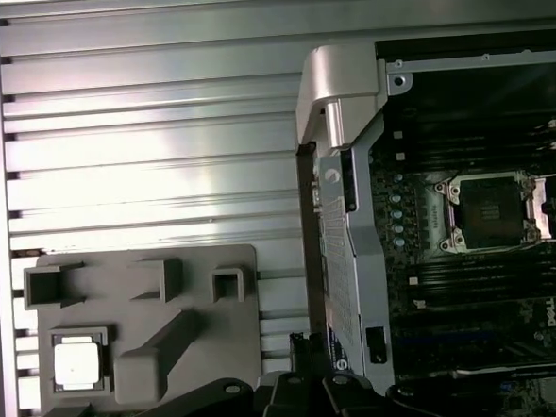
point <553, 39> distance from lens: 0.21 meters
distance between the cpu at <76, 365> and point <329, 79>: 0.34 meters
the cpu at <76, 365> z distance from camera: 0.34 meters
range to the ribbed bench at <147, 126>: 0.38 meters
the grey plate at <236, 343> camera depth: 0.36 meters
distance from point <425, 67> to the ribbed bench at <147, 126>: 0.27 meters
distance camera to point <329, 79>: 0.21 meters
